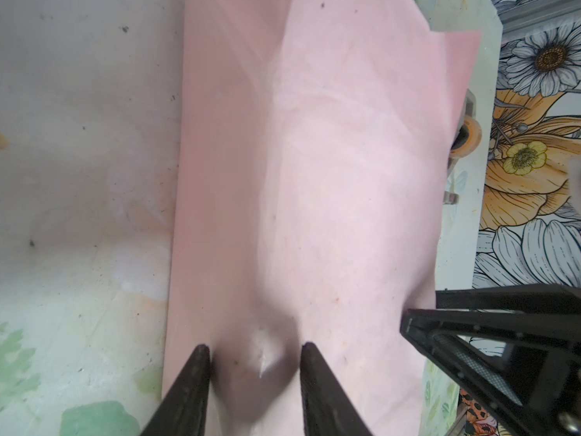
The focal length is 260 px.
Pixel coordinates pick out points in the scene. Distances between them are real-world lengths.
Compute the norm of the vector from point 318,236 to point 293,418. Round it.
Around 6 centimeters, point to point.
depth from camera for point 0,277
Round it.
Roughly 9 centimeters.
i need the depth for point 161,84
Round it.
Point 161,84 sits about 12 centimeters away.
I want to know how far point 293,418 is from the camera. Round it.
Depth: 10 centimeters.
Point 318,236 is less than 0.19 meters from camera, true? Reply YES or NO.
YES.
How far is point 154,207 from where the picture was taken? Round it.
The camera is 13 centimeters from point 154,207.
